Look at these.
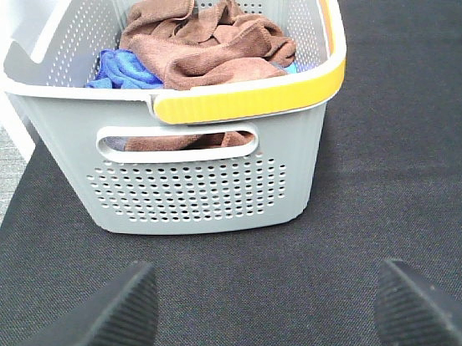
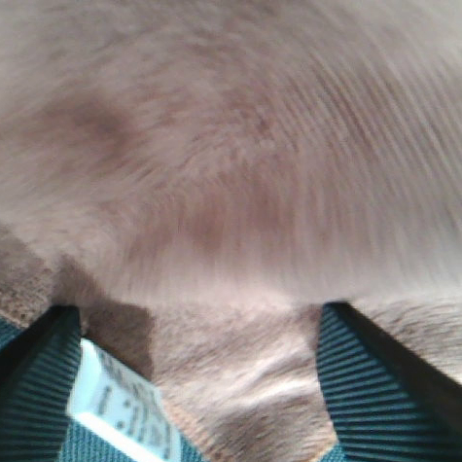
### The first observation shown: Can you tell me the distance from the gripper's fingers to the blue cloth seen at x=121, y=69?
roughly 43.3cm

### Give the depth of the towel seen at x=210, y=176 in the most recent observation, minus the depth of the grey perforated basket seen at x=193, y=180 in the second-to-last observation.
-24.8cm

